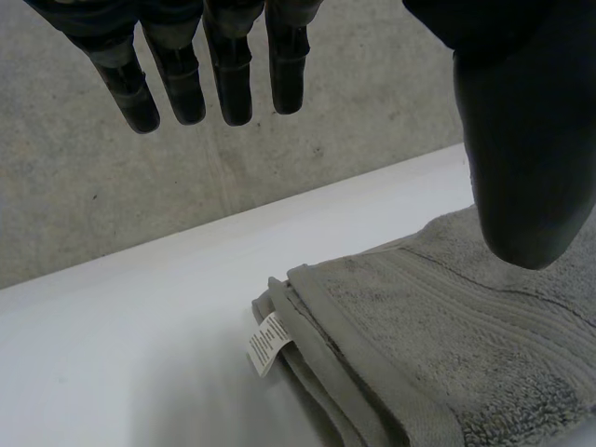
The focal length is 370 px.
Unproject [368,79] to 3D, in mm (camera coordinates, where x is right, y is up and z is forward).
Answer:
(147, 313, 774)

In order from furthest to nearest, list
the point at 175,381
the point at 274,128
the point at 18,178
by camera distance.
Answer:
the point at 274,128
the point at 18,178
the point at 175,381

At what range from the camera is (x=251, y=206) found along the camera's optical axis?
0.717 metres

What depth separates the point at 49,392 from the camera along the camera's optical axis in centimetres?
27.0

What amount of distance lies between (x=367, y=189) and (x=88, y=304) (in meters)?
0.471

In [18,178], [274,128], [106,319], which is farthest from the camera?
[274,128]

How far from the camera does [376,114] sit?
80.0 centimetres

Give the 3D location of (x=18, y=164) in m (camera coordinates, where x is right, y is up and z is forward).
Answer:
(-0.424, 0.094, 0.547)

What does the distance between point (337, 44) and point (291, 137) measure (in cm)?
21.1

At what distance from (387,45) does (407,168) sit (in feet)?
0.881

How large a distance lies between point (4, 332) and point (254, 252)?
11.27 inches

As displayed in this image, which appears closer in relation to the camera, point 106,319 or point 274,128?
point 106,319

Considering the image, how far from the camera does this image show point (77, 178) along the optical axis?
0.583 m

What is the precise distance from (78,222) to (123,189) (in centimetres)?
8.7

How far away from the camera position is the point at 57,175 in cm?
57.1

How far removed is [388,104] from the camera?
808mm

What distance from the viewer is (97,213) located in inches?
23.78

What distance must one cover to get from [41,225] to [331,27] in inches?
24.81

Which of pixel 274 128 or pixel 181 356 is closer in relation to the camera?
pixel 181 356

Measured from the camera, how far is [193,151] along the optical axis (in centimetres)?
65.1

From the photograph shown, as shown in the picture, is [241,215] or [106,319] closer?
[106,319]

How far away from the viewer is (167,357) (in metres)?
0.282

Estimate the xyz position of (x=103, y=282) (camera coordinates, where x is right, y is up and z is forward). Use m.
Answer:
(-0.259, -0.074, 0.482)
